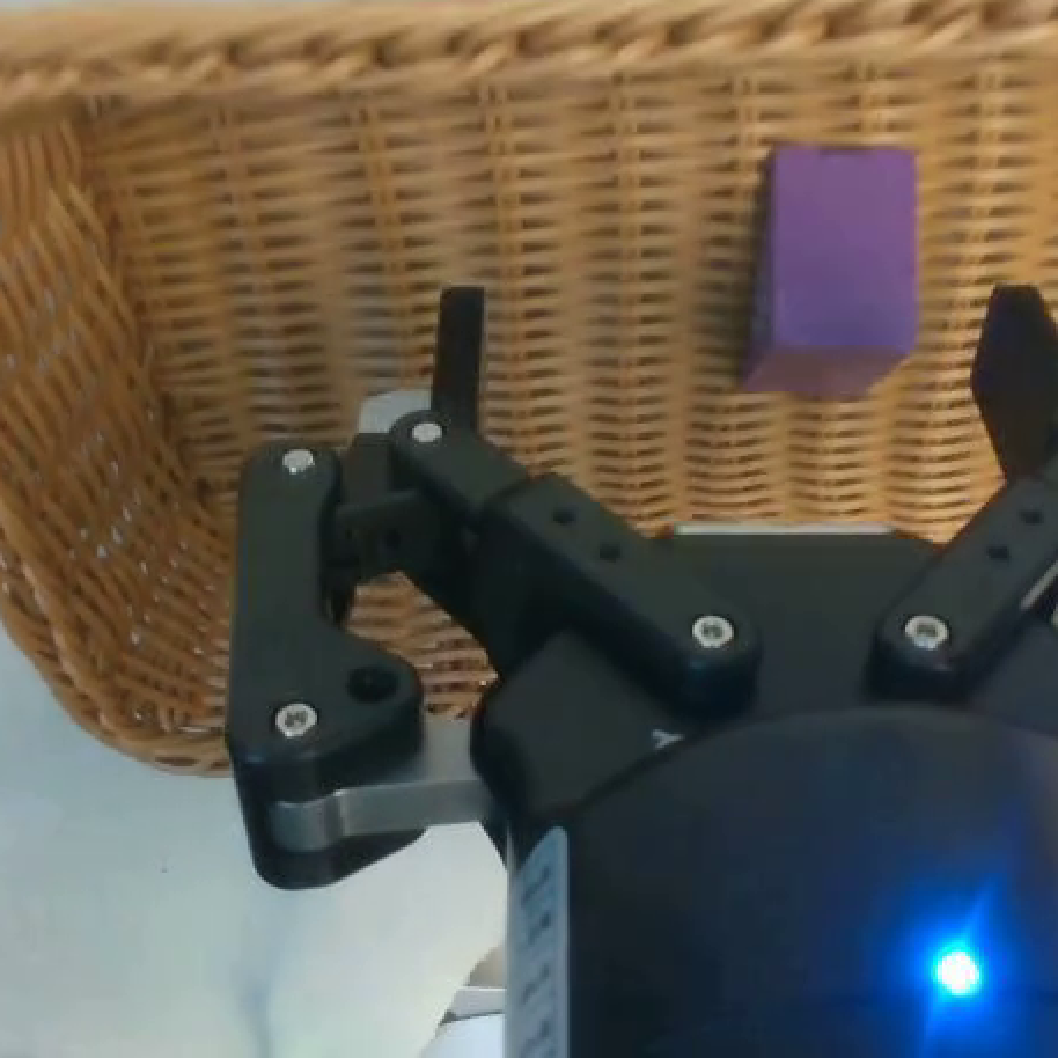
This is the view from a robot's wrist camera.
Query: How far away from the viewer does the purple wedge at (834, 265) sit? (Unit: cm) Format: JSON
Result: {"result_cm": 28.7}
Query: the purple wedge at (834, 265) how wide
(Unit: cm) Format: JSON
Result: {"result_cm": 3.2}
